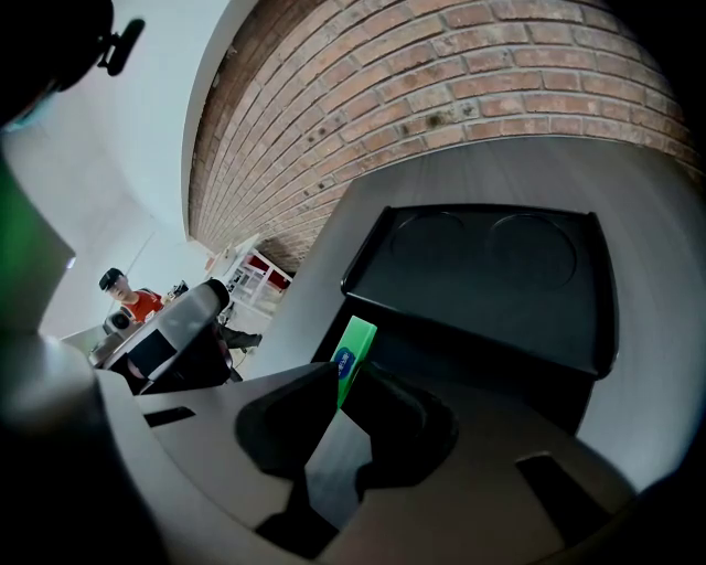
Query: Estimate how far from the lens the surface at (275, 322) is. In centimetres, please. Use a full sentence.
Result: The estimated depth of the surface at (275, 322) from the camera is 35.9 cm.
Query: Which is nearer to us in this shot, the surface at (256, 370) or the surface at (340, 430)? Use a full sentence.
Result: Comparing how far the surface at (256, 370) and the surface at (340, 430) are from the camera, the nearer is the surface at (340, 430).
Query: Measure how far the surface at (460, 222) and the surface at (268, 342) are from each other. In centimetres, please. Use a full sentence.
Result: A straight line from the surface at (460, 222) to the surface at (268, 342) would be 40.5 cm long.
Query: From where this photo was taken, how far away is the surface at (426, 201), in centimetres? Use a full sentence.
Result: The distance between the camera and the surface at (426, 201) comes out to 30.2 cm.
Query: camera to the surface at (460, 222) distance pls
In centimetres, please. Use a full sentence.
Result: Relative to the camera, the surface at (460, 222) sits at a depth of 15.3 cm.
